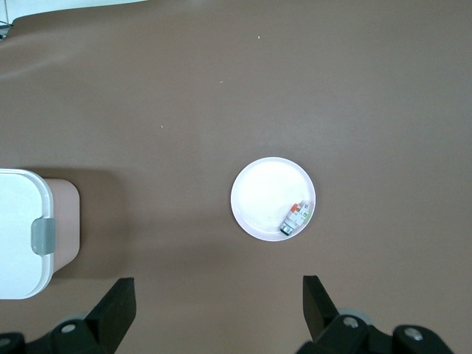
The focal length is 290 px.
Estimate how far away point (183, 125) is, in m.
0.646
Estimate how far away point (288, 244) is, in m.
0.642
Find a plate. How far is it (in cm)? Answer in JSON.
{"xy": [273, 184], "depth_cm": 63.5}
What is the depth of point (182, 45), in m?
0.641
